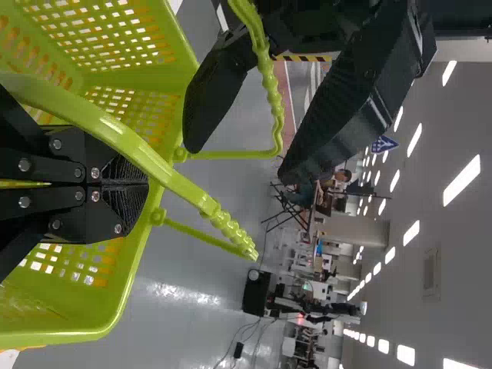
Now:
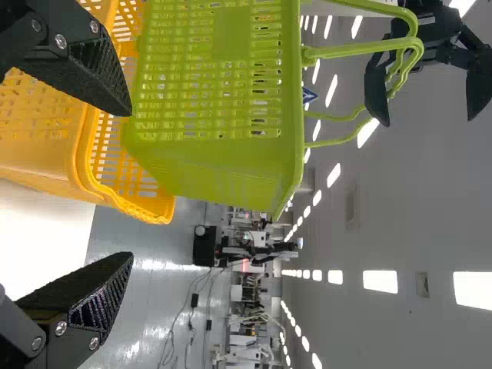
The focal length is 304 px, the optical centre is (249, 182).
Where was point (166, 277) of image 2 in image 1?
[210, 320]
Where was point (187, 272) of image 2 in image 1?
[234, 318]
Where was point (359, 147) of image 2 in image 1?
[444, 205]
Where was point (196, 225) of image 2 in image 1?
[250, 268]
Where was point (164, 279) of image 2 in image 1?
[207, 323]
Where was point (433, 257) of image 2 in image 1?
out of view
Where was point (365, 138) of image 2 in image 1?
[453, 196]
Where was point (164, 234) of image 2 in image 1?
[214, 271]
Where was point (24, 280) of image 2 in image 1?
out of view
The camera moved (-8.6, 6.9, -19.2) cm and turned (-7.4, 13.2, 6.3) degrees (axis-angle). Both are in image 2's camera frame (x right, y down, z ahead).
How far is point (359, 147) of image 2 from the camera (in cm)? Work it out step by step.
Match in image 1: (444, 205)
Lens distortion: small
With the camera's turn undone = (444, 205) rotated by (7.4, -13.2, -6.3) degrees = (356, 150)
Disparity in x = 356 - 359 = -3 px, too small to triangulate
Estimated depth ≈ 546.0 cm
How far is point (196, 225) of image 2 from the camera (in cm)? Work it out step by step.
Match in image 1: (250, 268)
Lens distortion: small
With the camera's turn undone = (250, 268) rotated by (7.4, -13.2, -6.3) degrees = (187, 231)
Disparity in x = 187 - 196 = -9 px, too small to triangulate
Estimated depth ≈ 459.8 cm
